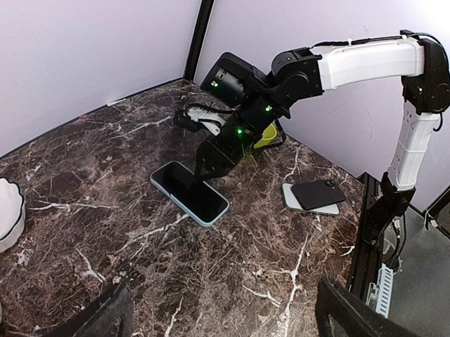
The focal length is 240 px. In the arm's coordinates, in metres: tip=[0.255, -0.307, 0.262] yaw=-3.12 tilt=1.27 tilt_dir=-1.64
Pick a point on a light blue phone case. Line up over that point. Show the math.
Light blue phone case: pixel (172, 198)
Going straight down, the gripper lands: below the image
Offset right in the image ≈ -0.028 m
Offset up in the image ≈ 0.250 m
Image right, in the arm's axes = (cos(yaw), sin(yaw)) = (cos(-3.12), sin(-3.12)) = (-1.000, -0.022)
Image up, in the arm's axes = (-sin(yaw), cos(yaw)) = (0.022, -1.000)
Move = offset right * image right + offset up * image up = -0.028 * (-1.000, -0.022) + 0.250 * (0.022, -1.000) = (0.034, -0.249) m
Target = tip + move = (0.255, -0.307) + (0.034, -0.249) = (0.289, -0.556) m
Length of the move = sqrt(0.034^2 + (-0.249)^2) = 0.251 m
Lined up to begin with (within 0.02 m)? 0.251 >= 0.02, so no
